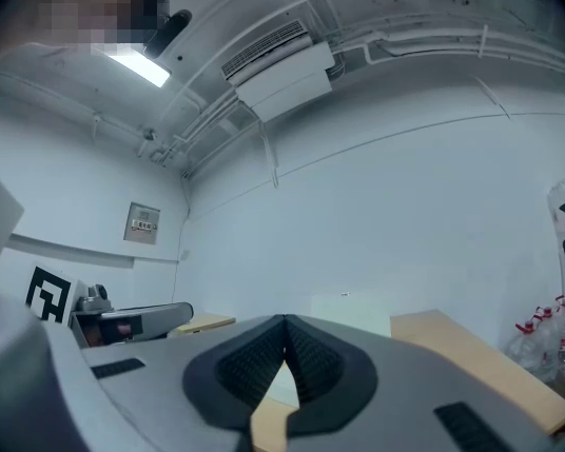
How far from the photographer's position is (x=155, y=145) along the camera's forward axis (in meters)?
2.002

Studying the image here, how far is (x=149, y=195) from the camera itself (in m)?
2.081

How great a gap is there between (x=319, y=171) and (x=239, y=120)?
1.715 m

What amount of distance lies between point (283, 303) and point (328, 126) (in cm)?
184.8

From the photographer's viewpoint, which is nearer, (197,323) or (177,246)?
(197,323)

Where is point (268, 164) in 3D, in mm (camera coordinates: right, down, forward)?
(-170, -731, 1837)

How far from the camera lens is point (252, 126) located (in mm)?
2044

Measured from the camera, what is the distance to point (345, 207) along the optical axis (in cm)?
125.8

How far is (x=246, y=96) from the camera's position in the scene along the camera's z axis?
4.706 feet

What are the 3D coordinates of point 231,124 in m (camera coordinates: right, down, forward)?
(-0.754, -1.505, 2.099)

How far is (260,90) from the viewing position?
1386 millimetres

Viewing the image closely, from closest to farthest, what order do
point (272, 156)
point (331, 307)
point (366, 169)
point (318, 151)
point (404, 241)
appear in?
point (331, 307) < point (404, 241) < point (366, 169) < point (318, 151) < point (272, 156)

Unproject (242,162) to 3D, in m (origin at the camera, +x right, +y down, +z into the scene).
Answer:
(-0.547, -0.881, 2.108)

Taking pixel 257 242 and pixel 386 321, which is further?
pixel 257 242

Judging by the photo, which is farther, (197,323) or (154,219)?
(154,219)

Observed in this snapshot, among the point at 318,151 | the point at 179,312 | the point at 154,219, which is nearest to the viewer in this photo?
the point at 179,312

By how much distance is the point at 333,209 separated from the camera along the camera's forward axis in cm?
130.4

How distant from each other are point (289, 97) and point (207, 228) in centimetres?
197.8

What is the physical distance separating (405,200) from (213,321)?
79.80 inches

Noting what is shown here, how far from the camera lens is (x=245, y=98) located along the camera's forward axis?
1.454 meters

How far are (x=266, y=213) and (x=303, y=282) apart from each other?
31.65 inches

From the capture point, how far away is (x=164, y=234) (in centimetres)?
216.8

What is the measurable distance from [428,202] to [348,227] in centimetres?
64.9
